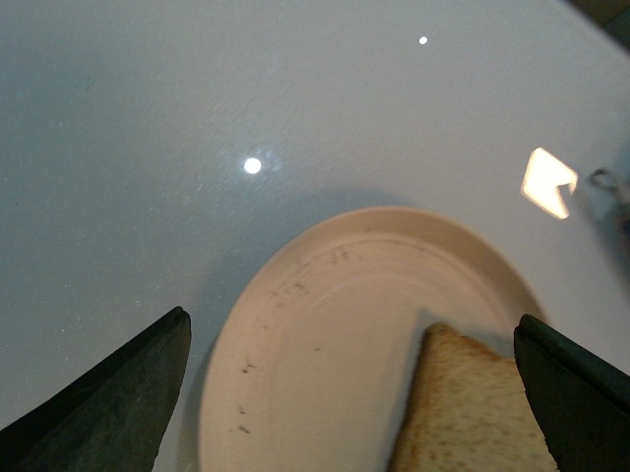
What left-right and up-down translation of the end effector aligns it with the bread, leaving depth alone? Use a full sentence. The planar move that aligns the end effector with the bread is 0.079 m right and 0.121 m down.
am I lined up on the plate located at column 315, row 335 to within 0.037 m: no
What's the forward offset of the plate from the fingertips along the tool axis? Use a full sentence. The approach-axis offset between the TCP and the plate is 0.089 m.
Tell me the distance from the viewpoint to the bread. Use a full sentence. The bread appears at a camera distance of 0.215 m.
